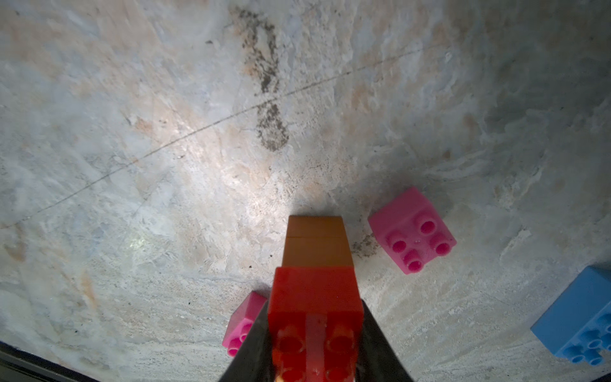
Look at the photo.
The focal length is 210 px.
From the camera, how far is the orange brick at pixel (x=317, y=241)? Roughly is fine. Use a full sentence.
Looking through the camera, the orange brick at pixel (x=317, y=241) is about 10cm away.
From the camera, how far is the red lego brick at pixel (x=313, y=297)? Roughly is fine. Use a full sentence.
Looking through the camera, the red lego brick at pixel (x=313, y=297) is about 8cm away.
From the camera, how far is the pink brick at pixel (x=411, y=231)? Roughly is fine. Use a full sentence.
Looking through the camera, the pink brick at pixel (x=411, y=231) is about 11cm away.
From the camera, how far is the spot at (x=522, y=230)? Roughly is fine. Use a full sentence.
Looking through the camera, the spot at (x=522, y=230) is about 14cm away.
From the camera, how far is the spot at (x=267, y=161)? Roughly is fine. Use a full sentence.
Looking through the camera, the spot at (x=267, y=161) is about 11cm away.
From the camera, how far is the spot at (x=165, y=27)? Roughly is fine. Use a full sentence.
Looking through the camera, the spot at (x=165, y=27) is about 9cm away.
